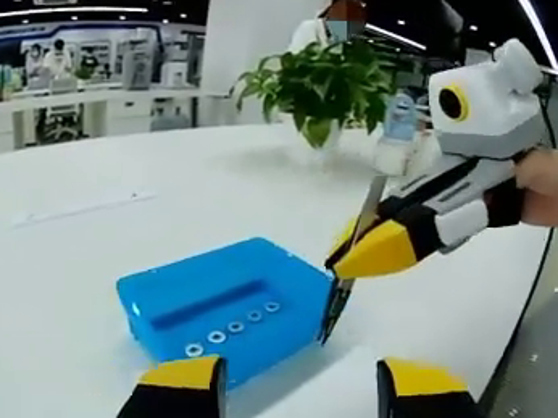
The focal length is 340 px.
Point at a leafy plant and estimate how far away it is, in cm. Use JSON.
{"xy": [339, 83], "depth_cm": 72.6}
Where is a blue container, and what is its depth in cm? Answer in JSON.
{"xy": [245, 300], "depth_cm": 33.0}
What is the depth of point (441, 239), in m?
0.194
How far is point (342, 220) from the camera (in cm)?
55.9
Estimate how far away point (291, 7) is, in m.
2.827
